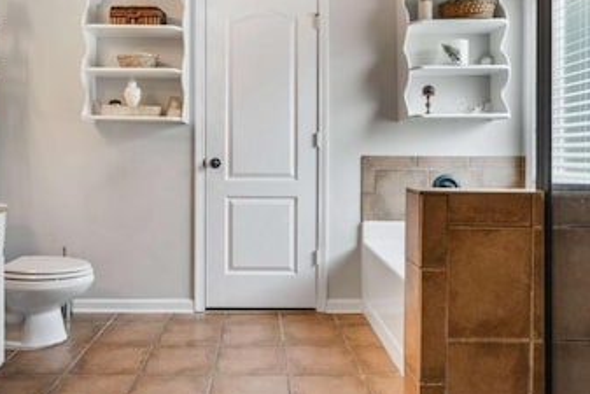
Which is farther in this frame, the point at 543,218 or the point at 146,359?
the point at 146,359

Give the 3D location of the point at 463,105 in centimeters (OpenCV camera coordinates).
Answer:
(102, -57, 335)

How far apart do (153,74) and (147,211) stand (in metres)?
0.85

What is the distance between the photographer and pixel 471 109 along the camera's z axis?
11.0ft

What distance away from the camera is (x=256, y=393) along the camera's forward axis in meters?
2.37

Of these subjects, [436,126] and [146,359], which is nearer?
[146,359]

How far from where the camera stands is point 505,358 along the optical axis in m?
1.67

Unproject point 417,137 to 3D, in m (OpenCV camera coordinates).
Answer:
(0.76, -0.38, 3.42)

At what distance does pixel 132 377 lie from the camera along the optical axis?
97.6 inches

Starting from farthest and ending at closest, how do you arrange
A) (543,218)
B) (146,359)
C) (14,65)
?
(14,65), (146,359), (543,218)

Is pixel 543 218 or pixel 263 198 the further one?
pixel 263 198

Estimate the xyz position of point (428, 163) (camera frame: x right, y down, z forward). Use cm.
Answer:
(82, -22, 343)

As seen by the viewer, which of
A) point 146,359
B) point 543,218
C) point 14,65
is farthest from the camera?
point 14,65

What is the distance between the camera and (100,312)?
3355 mm

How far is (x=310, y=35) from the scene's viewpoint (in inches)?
130

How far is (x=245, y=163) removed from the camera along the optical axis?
10.9 feet

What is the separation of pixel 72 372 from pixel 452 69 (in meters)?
2.53

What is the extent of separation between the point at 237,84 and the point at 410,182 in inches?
48.8

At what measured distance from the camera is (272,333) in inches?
121

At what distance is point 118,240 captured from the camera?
3.35 meters

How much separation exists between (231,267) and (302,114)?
1041mm

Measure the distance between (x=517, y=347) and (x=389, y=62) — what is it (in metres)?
2.13

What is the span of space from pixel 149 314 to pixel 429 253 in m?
2.23
